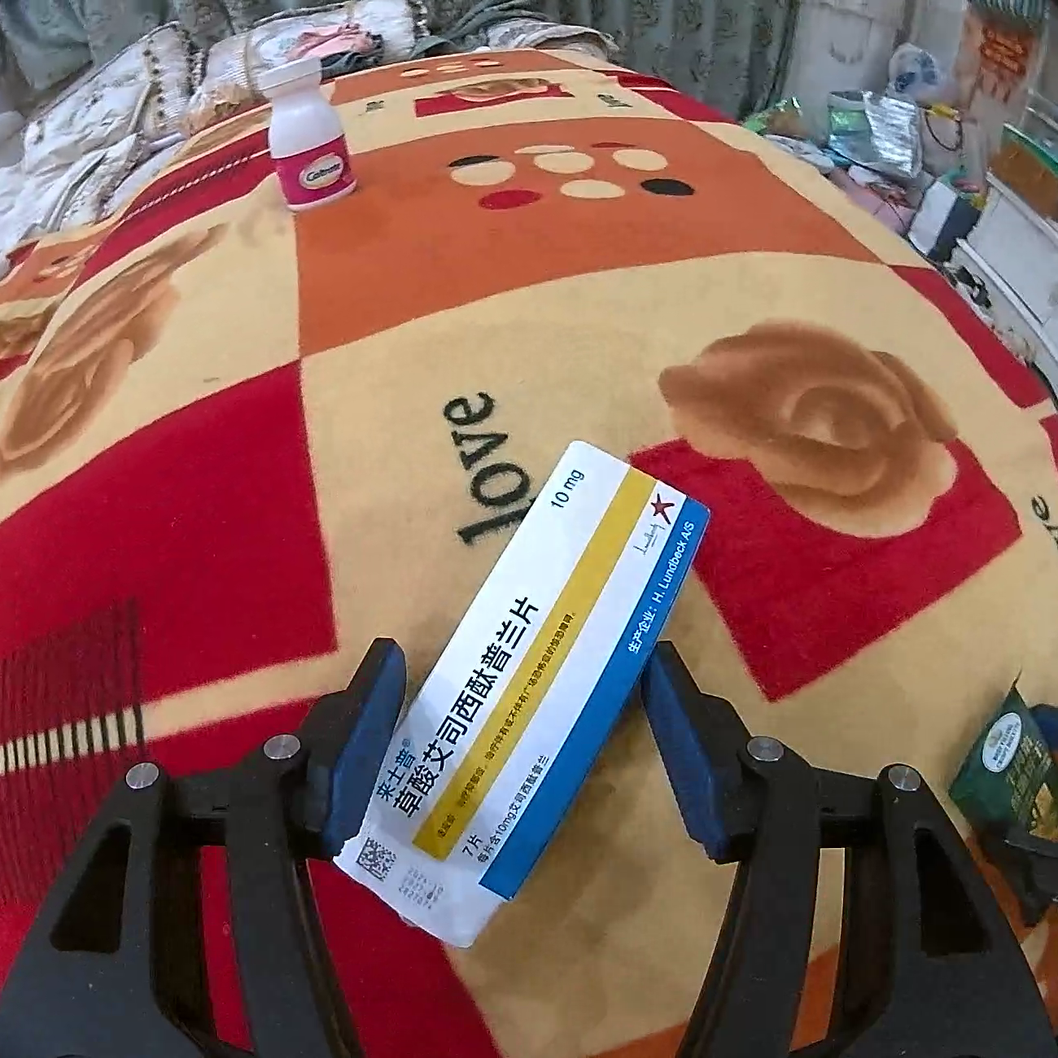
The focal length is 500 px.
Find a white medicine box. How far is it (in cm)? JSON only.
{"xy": [529, 684], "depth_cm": 10.6}
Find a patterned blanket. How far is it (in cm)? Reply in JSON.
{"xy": [203, 505], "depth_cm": 15.3}
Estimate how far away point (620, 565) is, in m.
0.12
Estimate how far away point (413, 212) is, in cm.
23.5
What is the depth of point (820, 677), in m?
0.12
